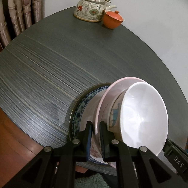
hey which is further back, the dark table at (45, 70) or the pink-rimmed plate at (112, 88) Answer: The dark table
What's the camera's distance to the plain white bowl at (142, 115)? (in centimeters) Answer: About 14.7cm
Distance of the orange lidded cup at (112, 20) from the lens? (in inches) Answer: About 10.2in
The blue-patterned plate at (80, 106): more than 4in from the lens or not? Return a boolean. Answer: True
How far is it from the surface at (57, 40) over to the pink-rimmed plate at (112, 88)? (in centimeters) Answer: About 23.1cm
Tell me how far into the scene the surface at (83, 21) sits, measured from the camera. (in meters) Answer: About 0.284m
